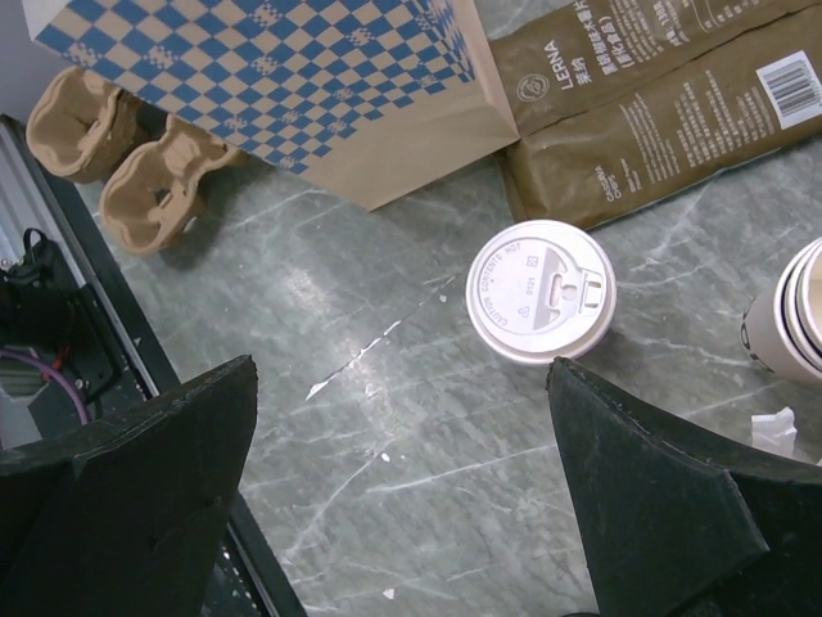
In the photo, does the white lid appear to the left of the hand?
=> No.
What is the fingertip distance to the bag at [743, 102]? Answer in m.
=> 0.364 m.
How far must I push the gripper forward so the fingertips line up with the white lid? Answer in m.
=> That'd be 0.118 m.
